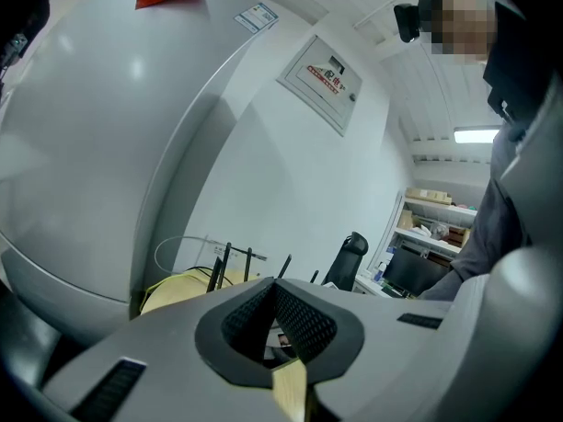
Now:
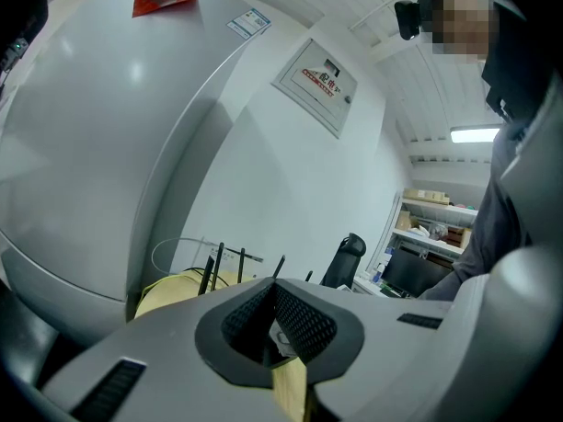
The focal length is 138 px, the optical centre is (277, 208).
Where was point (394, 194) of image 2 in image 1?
[396, 193]
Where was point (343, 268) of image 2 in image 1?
[345, 267]
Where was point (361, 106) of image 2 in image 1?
[366, 104]
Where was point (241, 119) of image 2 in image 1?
[245, 117]
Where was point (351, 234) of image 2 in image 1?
[354, 233]
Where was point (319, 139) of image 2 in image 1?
[324, 137]
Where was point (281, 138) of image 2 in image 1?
[285, 136]
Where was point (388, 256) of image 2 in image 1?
[390, 255]
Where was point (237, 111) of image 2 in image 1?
[241, 108]
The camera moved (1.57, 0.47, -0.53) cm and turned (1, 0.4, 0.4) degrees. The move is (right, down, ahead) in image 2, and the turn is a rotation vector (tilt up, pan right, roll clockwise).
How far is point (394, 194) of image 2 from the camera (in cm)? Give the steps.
Same point in image 1: (396, 193)
Lens distortion: too large to triangulate
Estimated depth ≈ 156.9 cm
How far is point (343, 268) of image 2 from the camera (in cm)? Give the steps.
Same point in image 1: (345, 267)
Lens distortion: too large to triangulate
Estimated depth ≈ 110.4 cm
